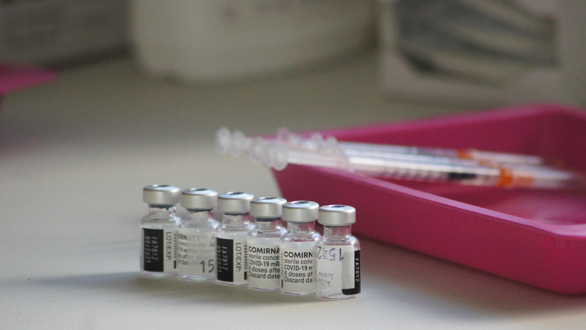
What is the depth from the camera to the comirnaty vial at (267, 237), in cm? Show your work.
Edges: (270, 196), (261, 289)
Real size across the line of sight ≈ 3.4 cm
Apparent size = √((270 − 261)² + (289 − 196)²) = 93 px
Focal length ≈ 5440 px
Depth = focal length × real size / apparent size = 5440 × 3.4 / 93 = 198.9 cm
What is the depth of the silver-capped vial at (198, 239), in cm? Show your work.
Edges: (201, 188), (194, 279)
Real size across the line of sight ≈ 3.4 cm
Apparent size = √((201 − 194)² + (279 − 188)²) = 91 px
Depth = focal length × real size / apparent size = 5440 × 3.4 / 91 = 203.3 cm
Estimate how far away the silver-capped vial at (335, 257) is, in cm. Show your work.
Edges: (338, 204), (337, 298)
Real size across the line of sight ≈ 3.5 cm
Apparent size = √((338 − 337)² + (298 − 204)²) = 94 px
Depth = focal length × real size / apparent size = 5440 × 3.5 / 94 = 202.6 cm
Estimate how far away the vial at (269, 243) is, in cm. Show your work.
Edges: (270, 196), (261, 289)
Real size across the line of sight ≈ 3.4 cm
Apparent size = √((270 − 261)² + (289 − 196)²) = 93 px
Depth = focal length × real size / apparent size = 5440 × 3.4 / 93 = 198.9 cm
